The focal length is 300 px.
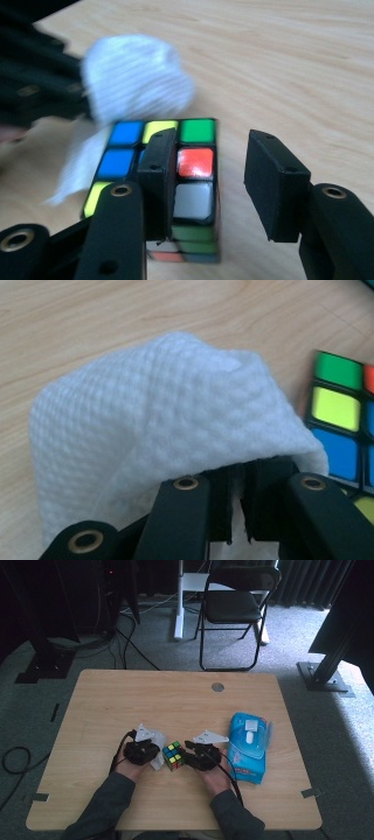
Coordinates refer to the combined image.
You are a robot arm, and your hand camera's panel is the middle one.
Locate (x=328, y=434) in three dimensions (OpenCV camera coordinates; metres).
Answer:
(0.046, 0.005, 0.093)

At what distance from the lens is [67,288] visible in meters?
0.219

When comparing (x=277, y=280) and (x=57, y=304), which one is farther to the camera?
(x=277, y=280)

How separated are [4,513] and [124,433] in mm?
85

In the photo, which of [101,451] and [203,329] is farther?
[203,329]

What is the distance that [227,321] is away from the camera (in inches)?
8.16

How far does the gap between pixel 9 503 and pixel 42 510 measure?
39mm

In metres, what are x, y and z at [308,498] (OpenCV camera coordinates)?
(0.026, 0.017, 0.061)

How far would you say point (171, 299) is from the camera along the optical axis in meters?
0.218

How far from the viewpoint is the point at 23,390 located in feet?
0.542

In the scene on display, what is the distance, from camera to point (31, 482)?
0.447 feet

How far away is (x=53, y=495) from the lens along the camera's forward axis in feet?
0.328

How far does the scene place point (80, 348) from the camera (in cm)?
18.5

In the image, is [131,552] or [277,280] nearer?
[131,552]

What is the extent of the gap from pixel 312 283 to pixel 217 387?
22.4cm

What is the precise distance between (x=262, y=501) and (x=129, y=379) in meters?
0.048

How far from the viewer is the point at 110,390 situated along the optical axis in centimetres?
8.3
